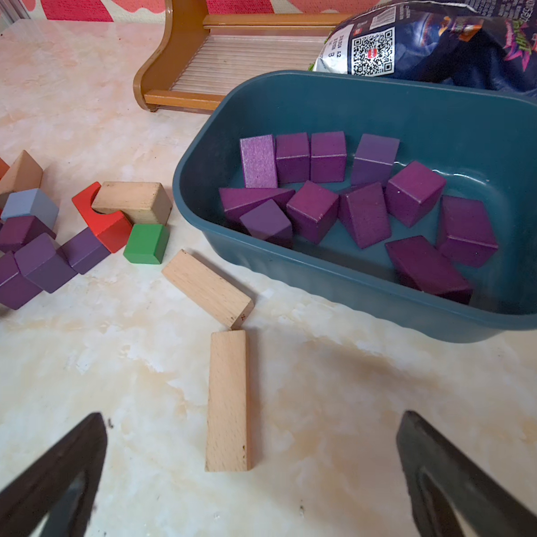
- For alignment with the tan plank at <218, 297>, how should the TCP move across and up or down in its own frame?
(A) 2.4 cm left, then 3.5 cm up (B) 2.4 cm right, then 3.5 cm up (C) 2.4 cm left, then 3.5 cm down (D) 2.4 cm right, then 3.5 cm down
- C
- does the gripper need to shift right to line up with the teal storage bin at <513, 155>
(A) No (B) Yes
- B
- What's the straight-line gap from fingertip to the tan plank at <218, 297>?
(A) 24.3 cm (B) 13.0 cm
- B
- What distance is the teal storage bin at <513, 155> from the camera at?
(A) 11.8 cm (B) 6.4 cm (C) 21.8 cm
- C
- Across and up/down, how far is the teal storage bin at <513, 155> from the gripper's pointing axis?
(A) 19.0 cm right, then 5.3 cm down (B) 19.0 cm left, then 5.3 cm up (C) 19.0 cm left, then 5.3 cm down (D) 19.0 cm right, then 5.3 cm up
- D
